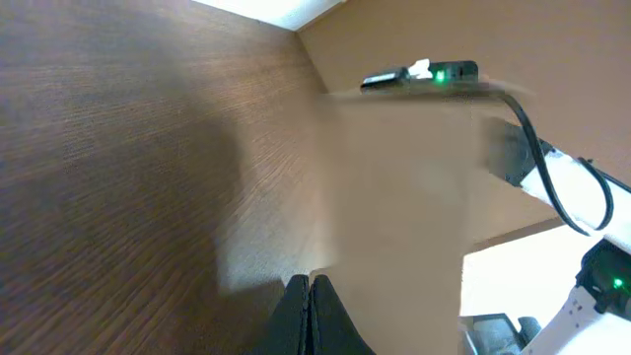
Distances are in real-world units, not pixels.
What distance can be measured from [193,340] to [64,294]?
83 mm

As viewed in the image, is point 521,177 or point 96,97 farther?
point 521,177

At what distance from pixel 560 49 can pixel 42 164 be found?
954mm

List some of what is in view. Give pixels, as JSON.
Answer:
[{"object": "blurred cardboard", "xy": [404, 197]}]

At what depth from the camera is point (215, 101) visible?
0.349 meters

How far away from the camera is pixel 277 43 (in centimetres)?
66.2

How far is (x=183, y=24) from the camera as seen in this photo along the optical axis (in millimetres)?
358

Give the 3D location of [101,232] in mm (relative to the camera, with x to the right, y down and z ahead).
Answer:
(-123, 30, 180)

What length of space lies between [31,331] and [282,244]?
9.05 inches

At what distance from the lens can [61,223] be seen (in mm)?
164

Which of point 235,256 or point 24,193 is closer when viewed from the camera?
point 24,193

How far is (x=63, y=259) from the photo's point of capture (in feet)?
0.518

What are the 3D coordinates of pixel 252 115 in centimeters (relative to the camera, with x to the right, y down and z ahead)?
(-8.4, -8.1, 41.6)

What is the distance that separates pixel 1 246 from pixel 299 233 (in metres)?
0.285

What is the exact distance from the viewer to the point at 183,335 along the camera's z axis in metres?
0.199

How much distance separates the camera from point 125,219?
0.648 feet

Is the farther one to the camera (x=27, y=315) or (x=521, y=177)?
(x=521, y=177)

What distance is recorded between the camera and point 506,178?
35.2 cm
